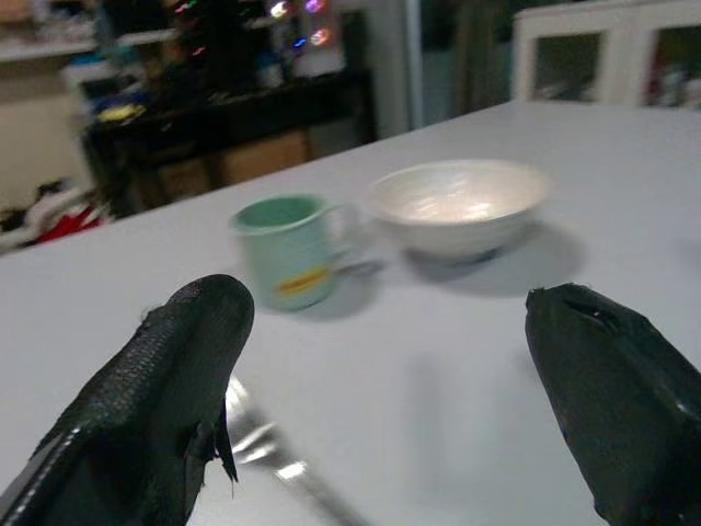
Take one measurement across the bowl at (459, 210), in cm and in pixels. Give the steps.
Actual span ≈ 13.2 cm
Opposite edges: (372, 210), (535, 210)
Span in the image = 535 - 372 = 163 px
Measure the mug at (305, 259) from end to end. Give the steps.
Actual span ≈ 9.9 cm
Opposite edges: (283, 195), (320, 300)
Span in the image = √((320 - 283)² + (300 - 195)²) = 111 px
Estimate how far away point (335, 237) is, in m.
0.444
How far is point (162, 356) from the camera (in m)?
0.066
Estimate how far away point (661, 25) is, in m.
1.004
